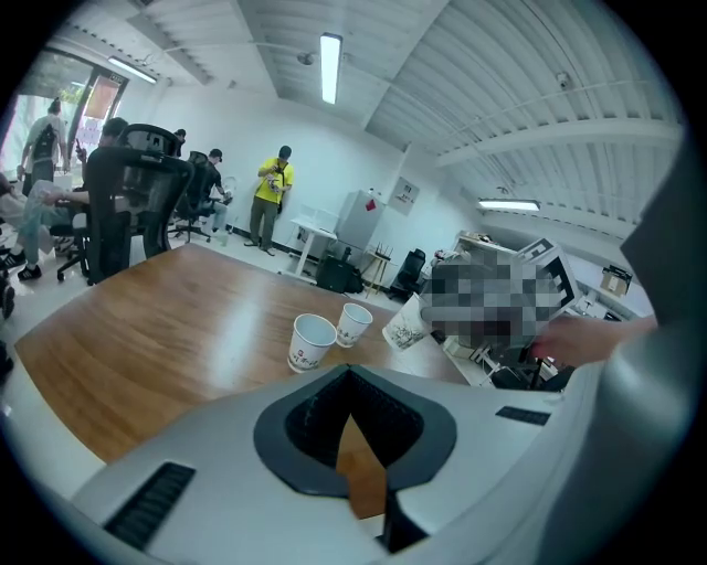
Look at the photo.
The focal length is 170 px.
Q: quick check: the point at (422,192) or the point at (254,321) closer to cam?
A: Pretty sure it's the point at (254,321).
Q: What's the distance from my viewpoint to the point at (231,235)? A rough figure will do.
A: It's 2.6m away.
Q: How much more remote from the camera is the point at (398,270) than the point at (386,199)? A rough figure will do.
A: 0.5m more distance.
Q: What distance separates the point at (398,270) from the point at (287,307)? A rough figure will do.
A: It's about 3.2m.
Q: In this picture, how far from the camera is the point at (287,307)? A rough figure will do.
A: 0.4m.
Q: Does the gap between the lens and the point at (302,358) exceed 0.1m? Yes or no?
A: Yes
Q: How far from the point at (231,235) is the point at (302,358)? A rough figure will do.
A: About 3.3m, straight-line.
